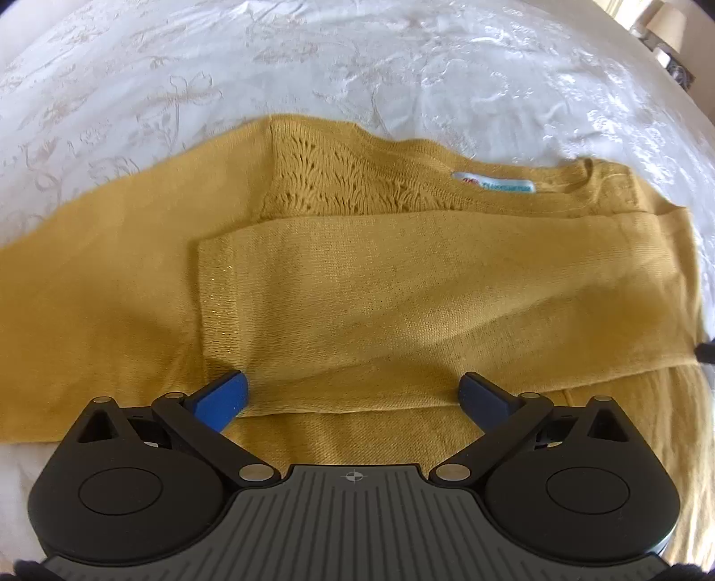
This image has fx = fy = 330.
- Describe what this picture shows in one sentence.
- A mustard-yellow knitted garment lies partly folded on a shiny, pale patterned cloth, with a black gripper with blue tips in front of it.
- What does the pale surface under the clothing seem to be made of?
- It seems to be a shiny, satin-like fabric with a floral pattern.
- Pixel column 375, row 165 and pixel column 345, row 277: which one is nearer to the camera?
- pixel column 345, row 277
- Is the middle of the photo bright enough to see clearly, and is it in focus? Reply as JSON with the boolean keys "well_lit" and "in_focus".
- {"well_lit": true, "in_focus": true}
